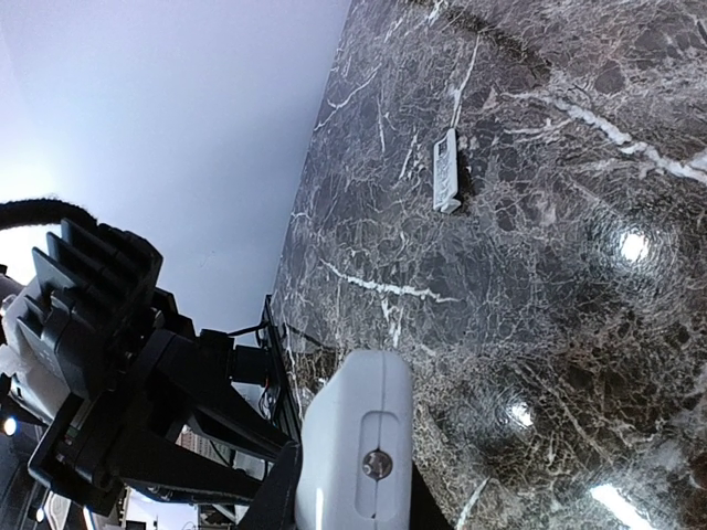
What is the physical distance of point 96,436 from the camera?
106mm

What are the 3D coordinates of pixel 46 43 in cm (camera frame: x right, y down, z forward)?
(-58.3, -43.7, 49.6)

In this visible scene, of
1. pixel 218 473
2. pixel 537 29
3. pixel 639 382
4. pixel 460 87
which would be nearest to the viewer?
pixel 639 382

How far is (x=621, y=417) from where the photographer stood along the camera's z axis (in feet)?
0.324

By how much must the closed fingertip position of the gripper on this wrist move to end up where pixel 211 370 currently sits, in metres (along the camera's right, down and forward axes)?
(-0.053, -0.010, 0.048)

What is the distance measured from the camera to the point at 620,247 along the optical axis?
11.3 cm

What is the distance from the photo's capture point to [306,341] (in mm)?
460

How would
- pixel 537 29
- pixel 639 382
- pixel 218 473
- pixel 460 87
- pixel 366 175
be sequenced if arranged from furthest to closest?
pixel 366 175 → pixel 460 87 → pixel 537 29 → pixel 218 473 → pixel 639 382

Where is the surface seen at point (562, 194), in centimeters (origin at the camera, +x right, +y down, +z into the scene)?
(9.5, -3.1, 14.3)

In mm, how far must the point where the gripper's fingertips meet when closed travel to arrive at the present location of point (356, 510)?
42

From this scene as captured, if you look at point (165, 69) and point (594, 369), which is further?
point (165, 69)

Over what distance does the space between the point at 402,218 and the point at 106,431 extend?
0.238 metres

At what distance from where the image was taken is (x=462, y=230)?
211 mm

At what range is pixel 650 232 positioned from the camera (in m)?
0.102

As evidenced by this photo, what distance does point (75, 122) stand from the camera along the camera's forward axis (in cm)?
56.8

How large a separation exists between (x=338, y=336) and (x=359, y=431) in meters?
0.305

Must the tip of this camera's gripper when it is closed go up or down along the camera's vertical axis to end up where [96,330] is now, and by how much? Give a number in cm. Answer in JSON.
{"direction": "up", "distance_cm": 3.9}

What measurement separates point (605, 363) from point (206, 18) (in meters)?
0.773

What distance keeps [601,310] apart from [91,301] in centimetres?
15.7

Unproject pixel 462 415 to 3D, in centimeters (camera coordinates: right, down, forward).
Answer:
(6.2, 7.8, 18.0)

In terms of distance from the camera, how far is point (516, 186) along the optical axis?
0.567ft

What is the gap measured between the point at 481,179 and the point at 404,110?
14.1 centimetres

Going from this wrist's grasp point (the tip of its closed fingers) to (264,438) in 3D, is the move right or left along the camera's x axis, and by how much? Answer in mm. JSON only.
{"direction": "left", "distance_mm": 31}

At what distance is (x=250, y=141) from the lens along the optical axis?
67.0 centimetres

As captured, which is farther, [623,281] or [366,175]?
[366,175]

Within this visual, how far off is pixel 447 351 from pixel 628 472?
0.122 metres

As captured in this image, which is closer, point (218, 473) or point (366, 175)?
point (218, 473)
